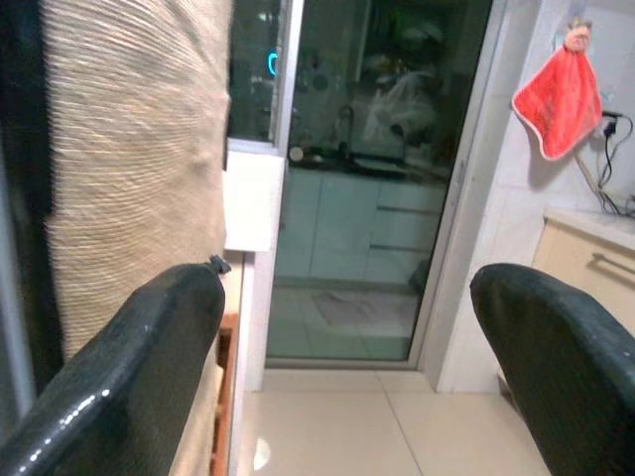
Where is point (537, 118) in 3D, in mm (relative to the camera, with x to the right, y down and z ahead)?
(561, -310, 1048)

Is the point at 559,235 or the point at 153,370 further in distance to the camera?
the point at 559,235

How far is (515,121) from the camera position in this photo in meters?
1.082

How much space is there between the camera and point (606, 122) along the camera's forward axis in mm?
1082

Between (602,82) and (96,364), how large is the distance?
1333 millimetres

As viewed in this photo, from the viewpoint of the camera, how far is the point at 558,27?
3.324 feet

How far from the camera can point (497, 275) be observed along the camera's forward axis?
9.1cm

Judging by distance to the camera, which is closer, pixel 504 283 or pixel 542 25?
pixel 504 283

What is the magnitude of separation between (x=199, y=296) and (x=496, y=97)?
122.7 cm

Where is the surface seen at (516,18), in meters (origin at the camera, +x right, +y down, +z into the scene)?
(0.513, -0.576, 1.061)

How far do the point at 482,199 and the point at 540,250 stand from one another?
25.5 cm

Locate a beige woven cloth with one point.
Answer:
(129, 150)

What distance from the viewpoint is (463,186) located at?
1245mm

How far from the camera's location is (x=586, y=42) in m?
1.009

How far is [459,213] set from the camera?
4.158ft

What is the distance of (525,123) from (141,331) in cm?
121.0

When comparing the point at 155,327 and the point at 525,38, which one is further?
the point at 525,38

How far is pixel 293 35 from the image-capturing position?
996 mm
